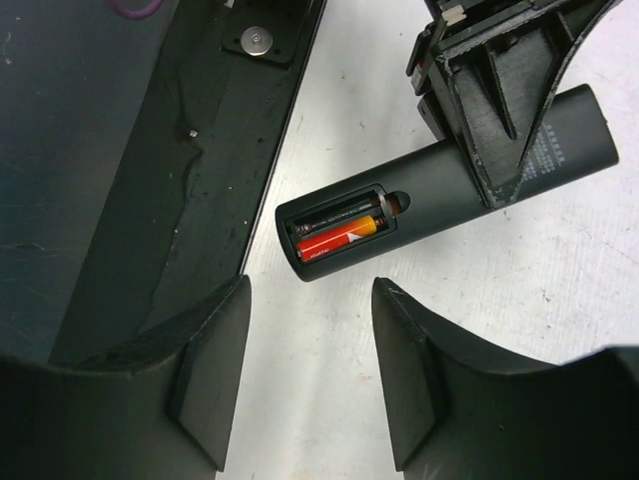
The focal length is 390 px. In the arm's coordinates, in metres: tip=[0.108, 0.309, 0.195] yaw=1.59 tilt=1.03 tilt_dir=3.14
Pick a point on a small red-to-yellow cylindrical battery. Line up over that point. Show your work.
Small red-to-yellow cylindrical battery: pixel (326, 242)
Where the gripper would land: (305, 297)
Offset right in the image ≈ 0.010 m
Offset up in the image ≈ 0.026 m
Image right, in the arm's axes = (cos(yaw), sin(yaw)) = (cos(1.59), sin(1.59)) = (-0.019, 1.000)
Image up, in the arm's axes = (-sin(yaw), cos(yaw)) = (-1.000, -0.019)
Move = offset right × image right + offset up × image up = 0.010 × (-0.019, 1.000) + 0.026 × (-1.000, -0.019) = (-0.026, 0.010) m
Goal = tip + move = (0.108, 0.309) + (-0.026, 0.010) = (0.082, 0.319) m
Distance to move = √((-0.026)² + 0.010²) = 0.028 m
Lined up to begin with (within 0.02 m)? 0.028 ≥ 0.02, so no
